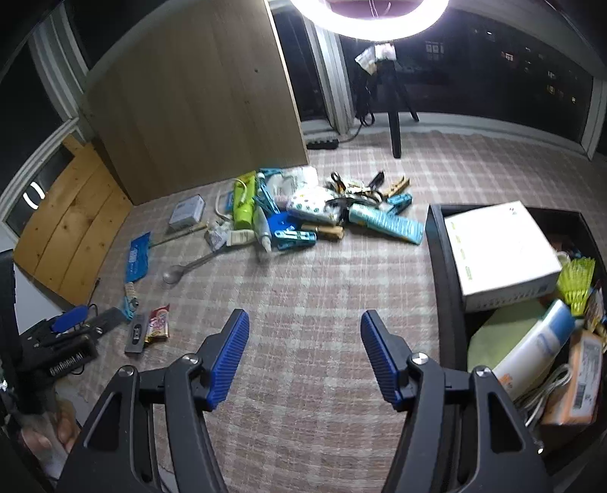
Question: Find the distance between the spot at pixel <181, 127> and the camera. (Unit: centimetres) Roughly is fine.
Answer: It's about 40 centimetres away.

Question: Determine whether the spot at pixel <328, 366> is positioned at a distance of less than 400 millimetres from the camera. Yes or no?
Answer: yes

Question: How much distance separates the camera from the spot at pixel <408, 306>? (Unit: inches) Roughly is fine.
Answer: Roughly 9 inches from the viewpoint.

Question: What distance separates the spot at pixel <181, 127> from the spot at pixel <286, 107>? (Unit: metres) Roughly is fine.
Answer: Around 0.24 metres.

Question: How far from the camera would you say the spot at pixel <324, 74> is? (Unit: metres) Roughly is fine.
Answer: Looks like 0.37 metres.

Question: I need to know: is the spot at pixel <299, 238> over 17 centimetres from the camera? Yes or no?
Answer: yes

